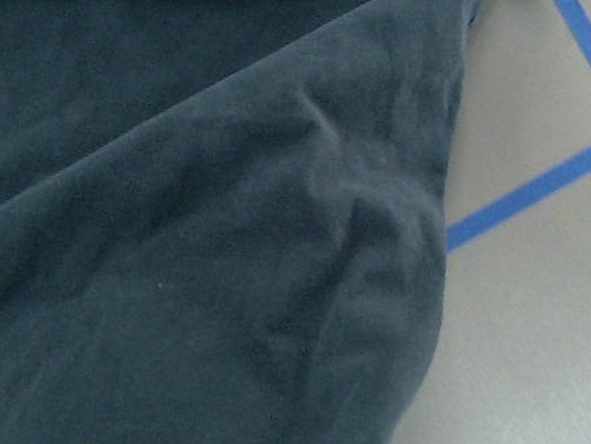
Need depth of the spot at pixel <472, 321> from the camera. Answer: About 27.4 cm
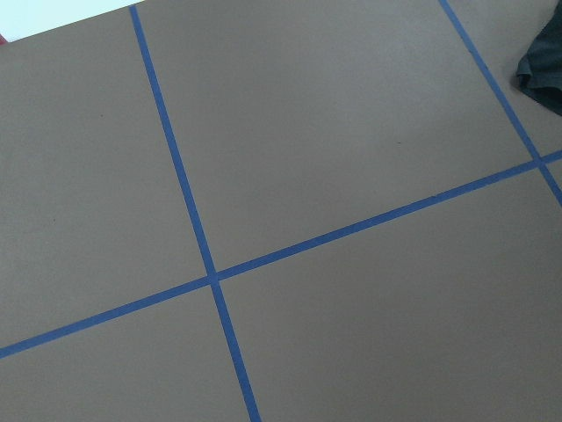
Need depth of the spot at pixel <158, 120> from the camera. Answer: About 50.8 cm
